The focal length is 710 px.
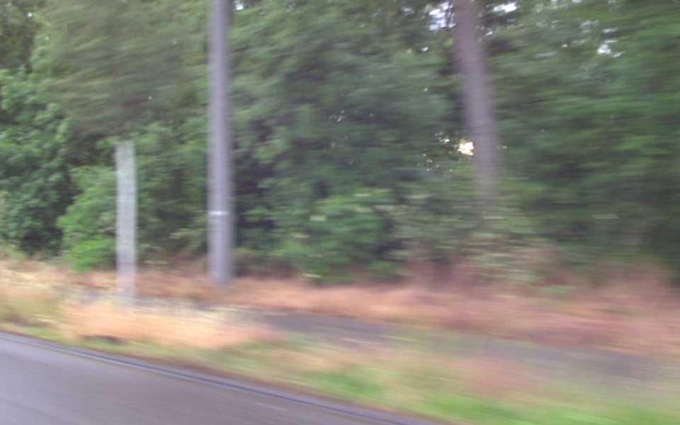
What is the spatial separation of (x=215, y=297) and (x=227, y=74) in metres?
4.21

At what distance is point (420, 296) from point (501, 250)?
1634 millimetres

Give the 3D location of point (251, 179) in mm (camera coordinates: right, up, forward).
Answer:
(-2326, 838, 18386)

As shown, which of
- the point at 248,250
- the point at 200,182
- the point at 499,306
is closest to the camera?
the point at 499,306

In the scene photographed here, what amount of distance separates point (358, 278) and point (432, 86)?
13.8 feet

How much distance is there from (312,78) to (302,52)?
1.15m

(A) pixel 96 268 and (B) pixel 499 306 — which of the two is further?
(A) pixel 96 268

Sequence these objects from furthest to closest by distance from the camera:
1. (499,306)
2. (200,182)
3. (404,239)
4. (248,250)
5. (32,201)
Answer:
(32,201) → (200,182) → (248,250) → (404,239) → (499,306)

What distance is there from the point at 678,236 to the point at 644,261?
67 centimetres

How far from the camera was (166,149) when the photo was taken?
17.4 m

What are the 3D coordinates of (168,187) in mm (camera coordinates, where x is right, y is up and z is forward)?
(-4174, 592, 17015)

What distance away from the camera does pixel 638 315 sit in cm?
965

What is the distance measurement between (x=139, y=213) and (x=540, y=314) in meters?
10.9

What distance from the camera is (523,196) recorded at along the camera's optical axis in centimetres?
1274

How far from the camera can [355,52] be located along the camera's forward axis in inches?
583

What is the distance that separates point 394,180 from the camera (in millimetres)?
14643

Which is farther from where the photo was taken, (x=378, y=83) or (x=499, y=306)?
(x=378, y=83)

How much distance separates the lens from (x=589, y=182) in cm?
1237

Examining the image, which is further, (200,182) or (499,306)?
(200,182)

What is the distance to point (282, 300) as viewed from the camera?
1247cm

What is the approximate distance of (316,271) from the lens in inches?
529

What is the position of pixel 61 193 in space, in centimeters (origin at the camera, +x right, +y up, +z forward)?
(-898, 62, 2243)

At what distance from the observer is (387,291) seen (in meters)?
12.8
